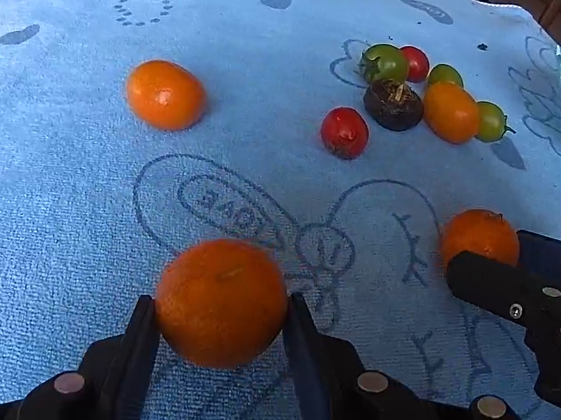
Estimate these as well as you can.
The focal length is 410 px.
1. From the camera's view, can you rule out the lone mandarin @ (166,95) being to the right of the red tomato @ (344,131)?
Yes
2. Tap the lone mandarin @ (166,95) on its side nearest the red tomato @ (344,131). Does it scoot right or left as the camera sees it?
Left
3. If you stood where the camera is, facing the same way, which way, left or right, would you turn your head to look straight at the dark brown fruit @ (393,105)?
Right
